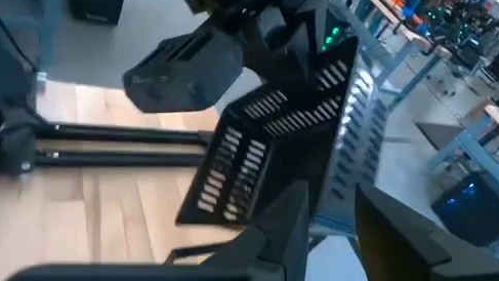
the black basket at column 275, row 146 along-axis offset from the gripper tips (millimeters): 186
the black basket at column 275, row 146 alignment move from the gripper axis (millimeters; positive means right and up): -28, -51
